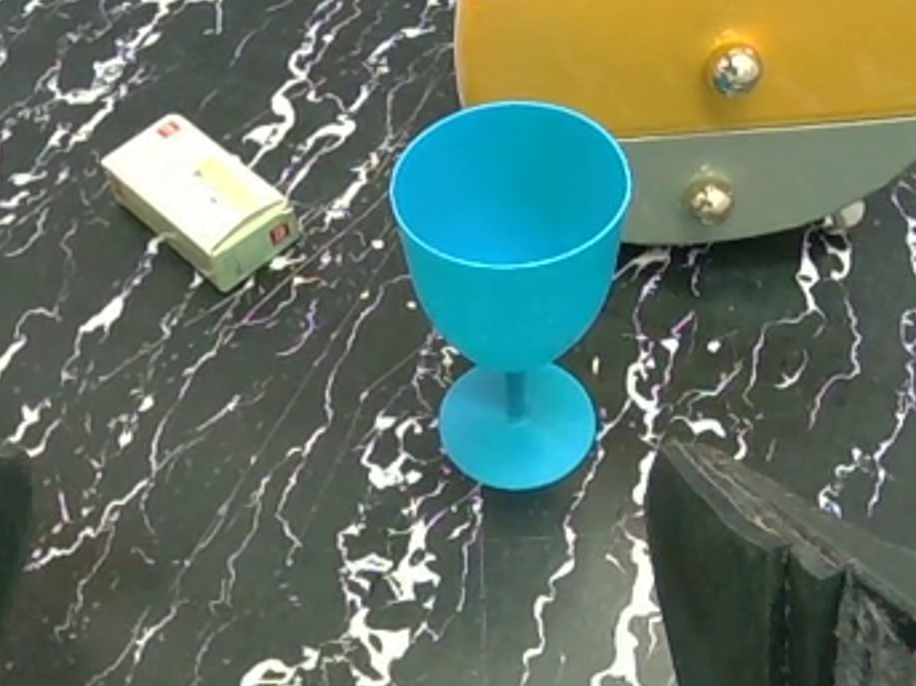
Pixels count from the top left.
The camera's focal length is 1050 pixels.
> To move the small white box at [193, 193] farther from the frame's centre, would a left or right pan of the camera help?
Right
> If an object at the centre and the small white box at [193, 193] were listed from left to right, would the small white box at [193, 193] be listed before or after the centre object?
Before
